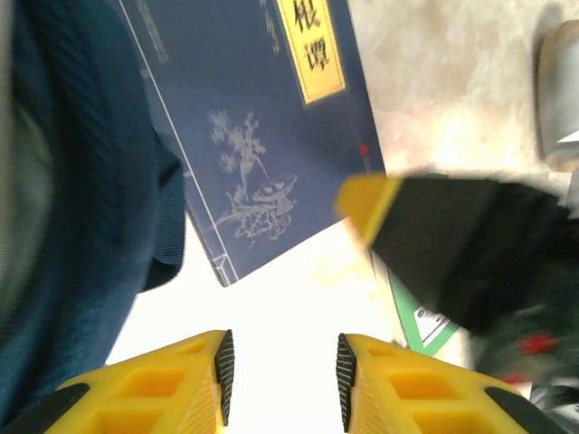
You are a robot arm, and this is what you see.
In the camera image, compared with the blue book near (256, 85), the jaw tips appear lower.
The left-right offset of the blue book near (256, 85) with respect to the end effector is 1.7 centimetres to the left.
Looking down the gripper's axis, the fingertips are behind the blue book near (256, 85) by 13.7 centimetres.
